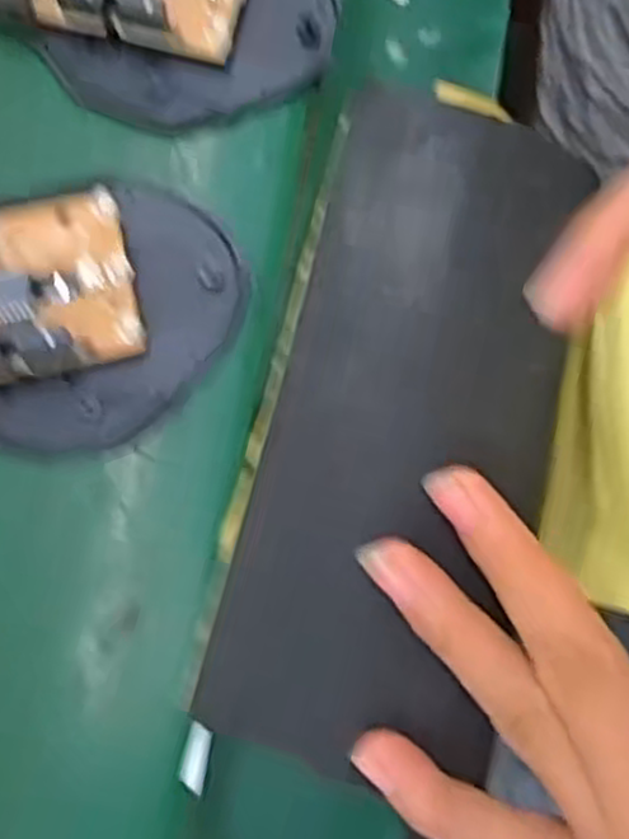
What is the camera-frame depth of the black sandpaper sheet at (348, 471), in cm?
24.6
